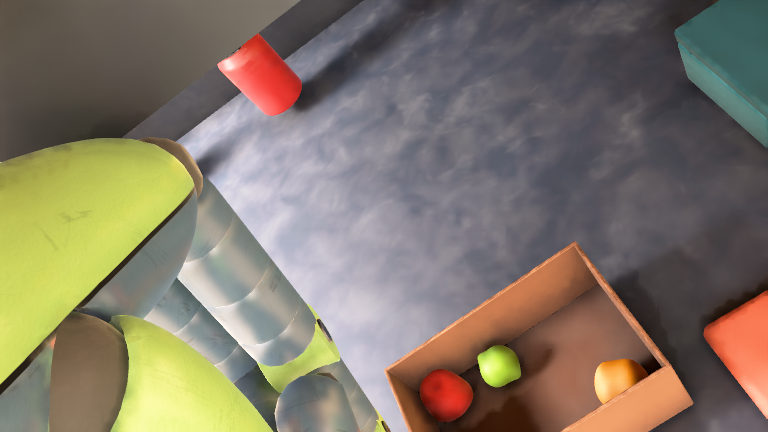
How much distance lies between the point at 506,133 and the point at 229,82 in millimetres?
475

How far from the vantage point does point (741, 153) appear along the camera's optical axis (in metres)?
0.58

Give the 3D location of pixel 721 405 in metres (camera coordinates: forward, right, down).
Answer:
(0.489, 0.234, 0.132)

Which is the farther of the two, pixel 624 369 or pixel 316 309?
pixel 316 309

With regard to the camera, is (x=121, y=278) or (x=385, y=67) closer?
(x=121, y=278)

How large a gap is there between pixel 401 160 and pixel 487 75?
13.5cm

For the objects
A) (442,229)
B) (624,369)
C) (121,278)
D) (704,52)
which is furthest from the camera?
(442,229)

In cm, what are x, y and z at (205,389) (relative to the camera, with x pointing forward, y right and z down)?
(8.3, -2.1, 2.0)

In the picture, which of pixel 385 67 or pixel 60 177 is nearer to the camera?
pixel 60 177

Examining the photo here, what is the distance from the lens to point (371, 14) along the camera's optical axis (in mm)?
966

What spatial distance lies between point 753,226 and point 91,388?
56.4 centimetres

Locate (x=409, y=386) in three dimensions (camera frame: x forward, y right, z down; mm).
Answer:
(580, 21, 141)

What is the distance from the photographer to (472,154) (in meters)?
0.73

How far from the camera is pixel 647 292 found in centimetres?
55.8

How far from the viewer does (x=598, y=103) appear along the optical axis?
2.239 ft

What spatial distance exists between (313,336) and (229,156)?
834 mm

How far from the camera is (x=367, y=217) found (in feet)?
2.51

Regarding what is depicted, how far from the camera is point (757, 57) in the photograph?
0.54 meters

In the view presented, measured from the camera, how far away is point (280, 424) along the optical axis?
0.460 feet

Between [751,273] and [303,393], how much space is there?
1.581ft

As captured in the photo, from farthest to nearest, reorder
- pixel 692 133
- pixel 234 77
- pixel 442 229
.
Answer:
1. pixel 234 77
2. pixel 442 229
3. pixel 692 133

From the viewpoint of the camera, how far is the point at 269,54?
0.87 metres

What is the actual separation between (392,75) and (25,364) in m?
0.83
